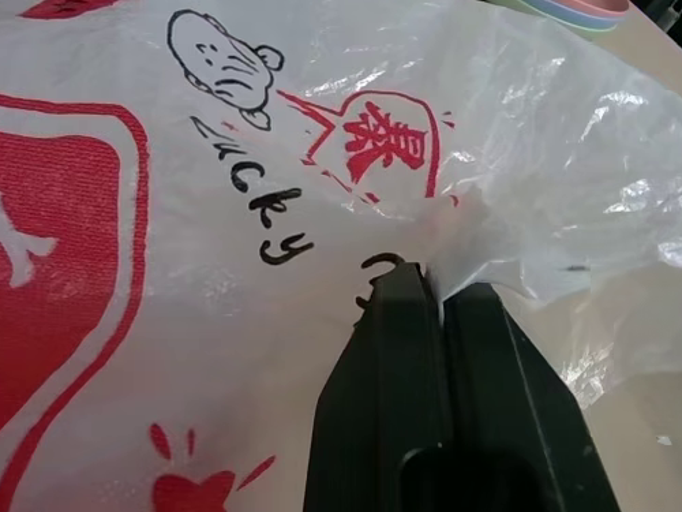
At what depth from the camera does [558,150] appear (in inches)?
5.15

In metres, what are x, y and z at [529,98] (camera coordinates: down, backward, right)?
(-0.043, -0.144, 0.052)

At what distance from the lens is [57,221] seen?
3.74 inches

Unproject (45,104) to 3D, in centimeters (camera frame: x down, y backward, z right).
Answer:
(-2.9, -10.7, -5.7)

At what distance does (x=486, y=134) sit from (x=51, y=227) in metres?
0.100

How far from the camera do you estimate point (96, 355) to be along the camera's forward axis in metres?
0.093

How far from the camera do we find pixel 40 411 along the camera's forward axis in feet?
0.293

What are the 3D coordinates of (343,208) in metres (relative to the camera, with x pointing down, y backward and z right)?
(-0.011, -0.123, 0.001)

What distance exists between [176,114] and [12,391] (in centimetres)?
6.1

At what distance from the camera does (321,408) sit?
2.70 inches

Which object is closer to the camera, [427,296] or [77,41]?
[427,296]

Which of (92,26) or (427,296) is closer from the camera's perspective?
(427,296)

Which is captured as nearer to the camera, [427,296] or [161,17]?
[427,296]

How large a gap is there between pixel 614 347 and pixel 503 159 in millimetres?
52

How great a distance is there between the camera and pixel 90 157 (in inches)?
4.09

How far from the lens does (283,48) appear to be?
0.146 metres

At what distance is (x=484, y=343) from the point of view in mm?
70

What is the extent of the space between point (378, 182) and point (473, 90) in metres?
0.042

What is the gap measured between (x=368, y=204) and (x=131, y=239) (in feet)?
0.172

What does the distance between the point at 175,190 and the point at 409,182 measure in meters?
0.054

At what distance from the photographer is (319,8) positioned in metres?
0.152
